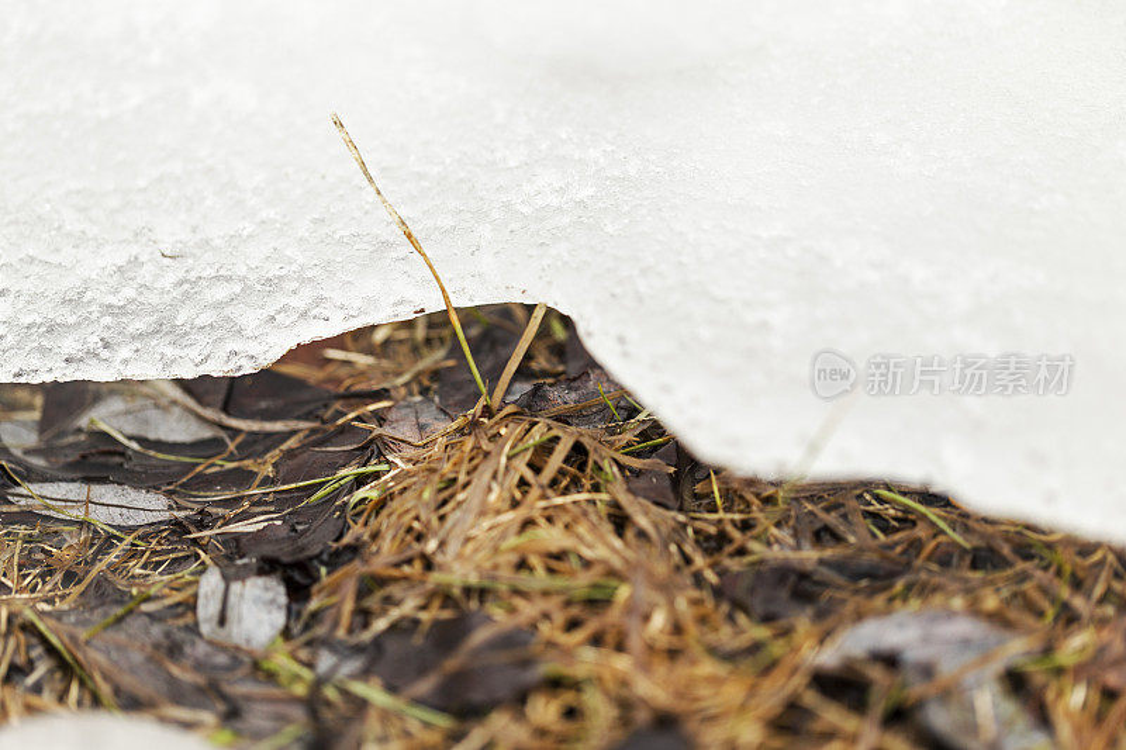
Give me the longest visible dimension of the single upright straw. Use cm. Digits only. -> 8.5
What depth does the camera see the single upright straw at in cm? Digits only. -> 27.8
